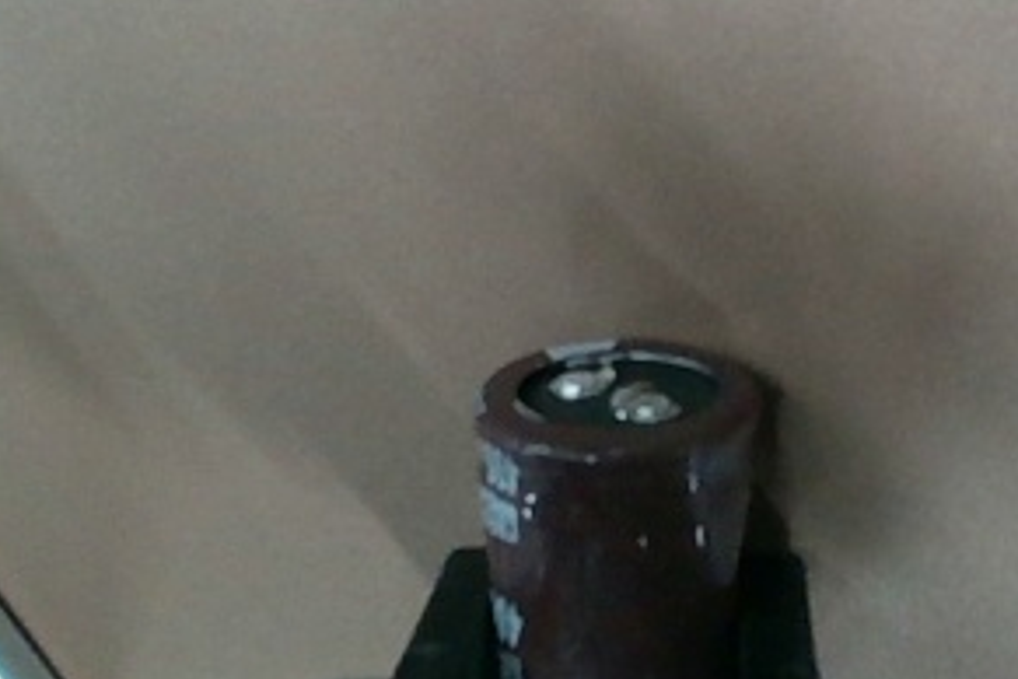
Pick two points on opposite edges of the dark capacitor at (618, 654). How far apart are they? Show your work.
Real span ≈ 2.5 cm
Opposite edges: (498, 654), (736, 654)
Span in pixels = 736 − 498 = 238 px
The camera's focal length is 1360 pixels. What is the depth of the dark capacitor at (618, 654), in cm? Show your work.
Distance = focal length × real span / span in pixels = 1360 × 2.5 / 238 = 14.3 cm
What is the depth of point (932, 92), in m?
0.14
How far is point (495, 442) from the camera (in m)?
0.14
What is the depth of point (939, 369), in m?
0.15
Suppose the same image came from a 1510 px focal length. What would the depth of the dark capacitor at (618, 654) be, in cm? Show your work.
Distance = focal length × real span / span in pixels = 1510 × 2.5 / 238 = 15.9 cm
